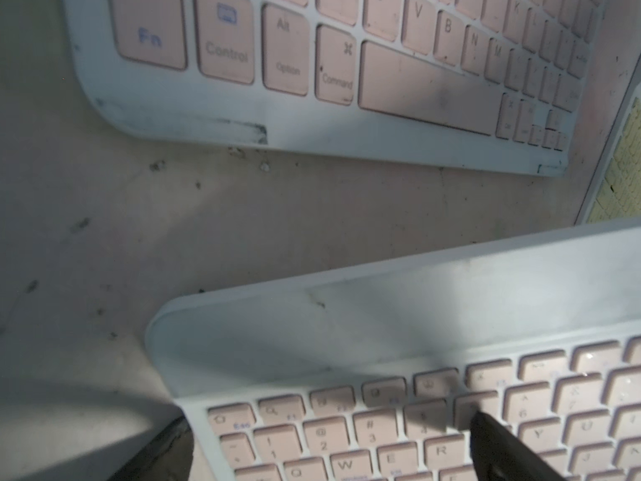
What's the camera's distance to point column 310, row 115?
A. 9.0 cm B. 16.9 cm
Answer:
A
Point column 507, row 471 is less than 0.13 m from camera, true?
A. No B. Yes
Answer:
B
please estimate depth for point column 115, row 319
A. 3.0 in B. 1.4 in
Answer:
A
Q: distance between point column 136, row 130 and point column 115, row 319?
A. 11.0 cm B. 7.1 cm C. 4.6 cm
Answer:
C
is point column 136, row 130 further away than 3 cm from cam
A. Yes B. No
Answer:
A
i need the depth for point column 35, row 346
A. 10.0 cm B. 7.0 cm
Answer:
B
